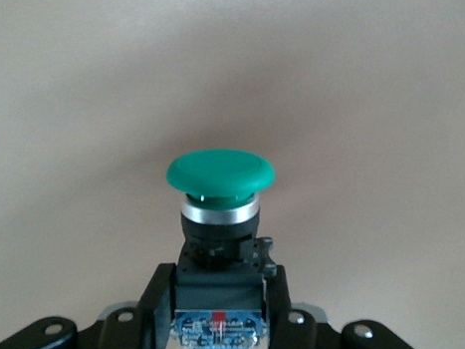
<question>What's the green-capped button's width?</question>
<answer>3.9 cm</answer>
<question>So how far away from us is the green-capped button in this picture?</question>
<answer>13.6 cm</answer>
